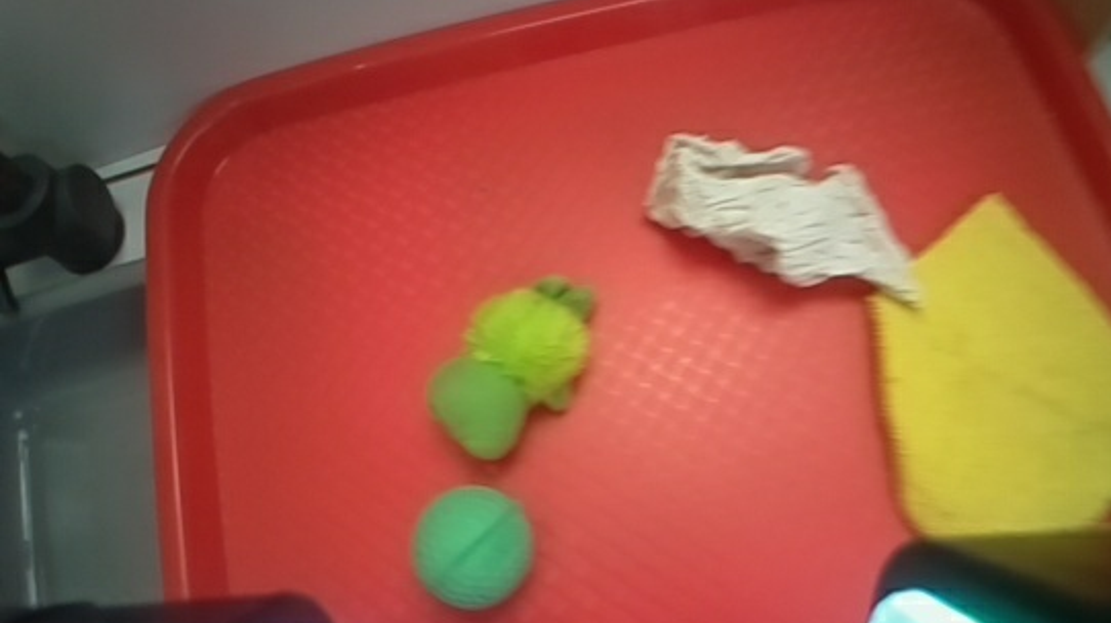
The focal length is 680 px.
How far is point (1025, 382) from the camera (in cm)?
25.0
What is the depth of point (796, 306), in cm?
26.6
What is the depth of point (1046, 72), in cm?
28.8
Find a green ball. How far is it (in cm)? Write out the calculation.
Position in the image: (472, 537)
Opposite edges: (473, 486), (473, 609)
Size in the image = 609 - 486 = 123 px
Physical size ~ 3.9 cm
Distance = focal length * physical size / size in the image = 680 * 3.9 / 123 = 21.6 cm
